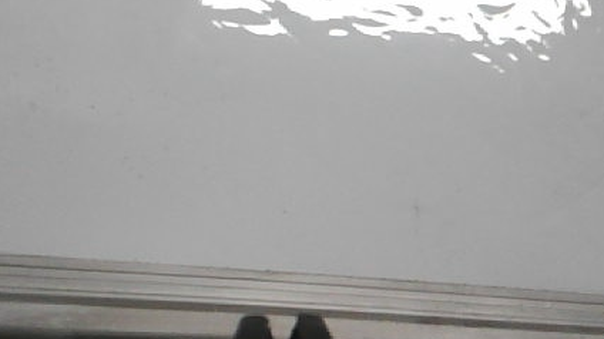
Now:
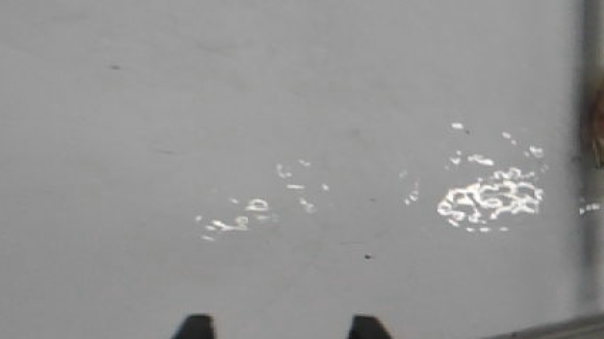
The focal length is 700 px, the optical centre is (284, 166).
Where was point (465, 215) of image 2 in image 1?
out of view
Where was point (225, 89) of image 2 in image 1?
out of view
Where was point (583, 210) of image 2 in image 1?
out of view
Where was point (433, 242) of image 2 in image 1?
out of view
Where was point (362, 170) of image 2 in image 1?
out of view
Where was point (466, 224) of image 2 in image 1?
out of view
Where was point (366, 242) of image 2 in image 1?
out of view
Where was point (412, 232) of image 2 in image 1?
out of view
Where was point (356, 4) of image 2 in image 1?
out of view
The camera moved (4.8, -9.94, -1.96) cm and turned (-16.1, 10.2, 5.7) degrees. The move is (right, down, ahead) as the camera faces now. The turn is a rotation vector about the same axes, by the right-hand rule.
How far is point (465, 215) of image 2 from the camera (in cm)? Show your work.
In image 1: out of view, so can't triangulate
Estimated depth ≈ 24.9 cm
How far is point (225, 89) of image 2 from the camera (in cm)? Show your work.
In image 1: out of view, so can't triangulate
Estimated depth ≈ 21.6 cm
